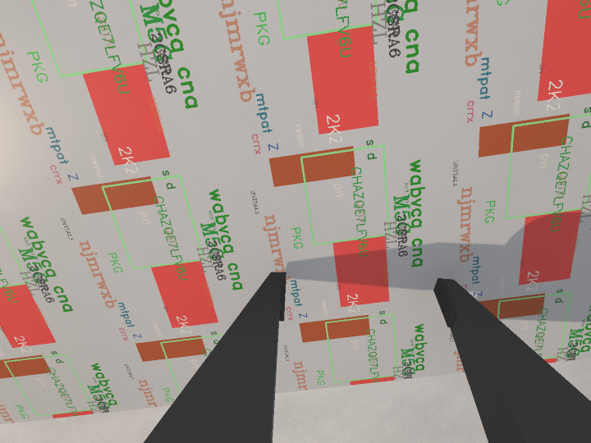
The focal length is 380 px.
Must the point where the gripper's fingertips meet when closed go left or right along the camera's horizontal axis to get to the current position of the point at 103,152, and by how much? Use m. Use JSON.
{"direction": "left", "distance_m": 0.080}

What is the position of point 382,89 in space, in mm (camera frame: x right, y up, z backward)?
(24, 37, -107)

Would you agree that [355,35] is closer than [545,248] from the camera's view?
Yes

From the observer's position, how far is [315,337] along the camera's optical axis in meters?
0.143

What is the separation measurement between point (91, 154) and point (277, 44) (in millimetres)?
64

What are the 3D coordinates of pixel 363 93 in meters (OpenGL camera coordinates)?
(0.019, 0.036, -0.108)

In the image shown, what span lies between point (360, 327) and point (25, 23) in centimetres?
13.8

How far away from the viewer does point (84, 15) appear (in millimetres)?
100

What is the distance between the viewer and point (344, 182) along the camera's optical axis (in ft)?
0.389

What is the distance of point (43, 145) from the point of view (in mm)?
114

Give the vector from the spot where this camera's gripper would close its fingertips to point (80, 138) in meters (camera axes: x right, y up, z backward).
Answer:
(-0.085, 0.045, 0.016)

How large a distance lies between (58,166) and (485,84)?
5.02 inches

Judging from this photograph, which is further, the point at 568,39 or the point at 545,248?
the point at 545,248

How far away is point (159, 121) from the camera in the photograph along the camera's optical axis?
0.111 m

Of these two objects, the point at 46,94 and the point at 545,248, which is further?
the point at 545,248

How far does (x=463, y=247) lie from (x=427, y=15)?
7.2 cm

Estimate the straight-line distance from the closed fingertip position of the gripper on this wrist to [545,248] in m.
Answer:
0.063

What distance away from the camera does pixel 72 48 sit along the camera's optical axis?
0.103m

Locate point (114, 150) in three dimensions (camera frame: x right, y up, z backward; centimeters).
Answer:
(-5.4, 2.1, -11.4)

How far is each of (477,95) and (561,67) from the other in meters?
0.023

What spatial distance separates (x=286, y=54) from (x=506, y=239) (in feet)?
0.301

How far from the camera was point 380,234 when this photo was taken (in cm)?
12.6

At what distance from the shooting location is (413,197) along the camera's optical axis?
0.395 ft

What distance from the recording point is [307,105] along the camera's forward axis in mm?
109
